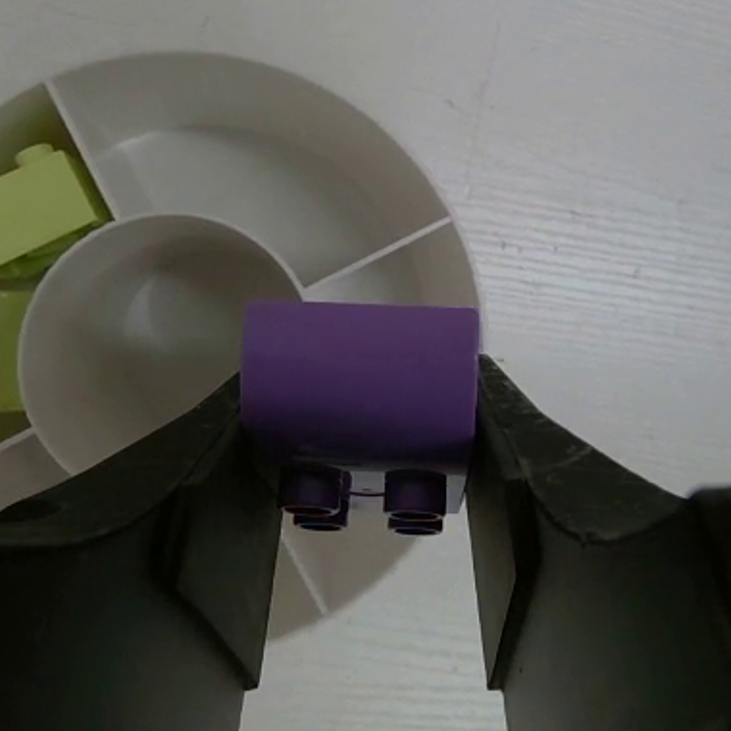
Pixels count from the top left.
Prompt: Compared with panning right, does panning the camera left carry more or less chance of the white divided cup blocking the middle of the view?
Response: more

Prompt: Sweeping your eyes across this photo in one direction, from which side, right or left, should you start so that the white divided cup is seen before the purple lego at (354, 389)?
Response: left

